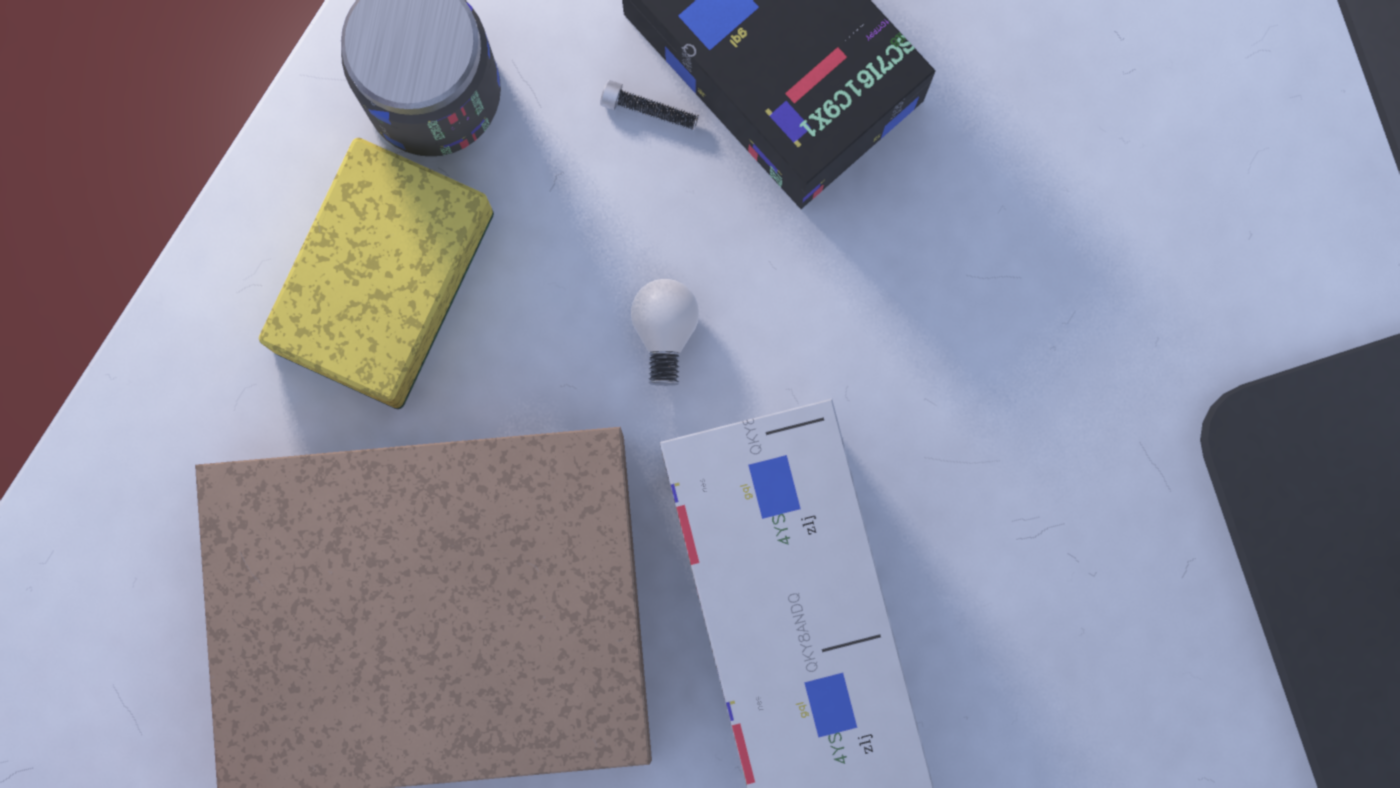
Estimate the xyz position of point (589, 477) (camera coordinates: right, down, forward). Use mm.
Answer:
(-47, 36, 1071)

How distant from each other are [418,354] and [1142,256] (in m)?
0.327

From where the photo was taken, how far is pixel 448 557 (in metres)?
1.068

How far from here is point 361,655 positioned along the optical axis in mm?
1063

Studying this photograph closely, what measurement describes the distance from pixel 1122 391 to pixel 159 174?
1.014m

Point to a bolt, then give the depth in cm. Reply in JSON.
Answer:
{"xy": [645, 106], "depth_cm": 113.1}

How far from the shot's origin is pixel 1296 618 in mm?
1106

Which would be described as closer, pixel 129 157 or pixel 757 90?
pixel 757 90

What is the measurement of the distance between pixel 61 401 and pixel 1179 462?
1.049 metres

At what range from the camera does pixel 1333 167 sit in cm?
113.7

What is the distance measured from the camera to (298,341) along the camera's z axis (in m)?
1.090

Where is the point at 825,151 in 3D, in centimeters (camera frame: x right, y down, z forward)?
(5.4, -10.4, 107.6)

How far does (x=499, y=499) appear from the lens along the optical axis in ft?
3.512

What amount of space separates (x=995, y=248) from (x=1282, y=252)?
0.424 feet

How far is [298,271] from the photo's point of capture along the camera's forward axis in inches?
43.06

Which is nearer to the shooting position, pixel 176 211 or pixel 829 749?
pixel 829 749

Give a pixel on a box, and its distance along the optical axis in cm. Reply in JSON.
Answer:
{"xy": [423, 613], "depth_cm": 106.5}

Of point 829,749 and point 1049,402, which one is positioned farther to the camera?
point 1049,402

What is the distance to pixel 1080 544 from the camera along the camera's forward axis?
3.671ft
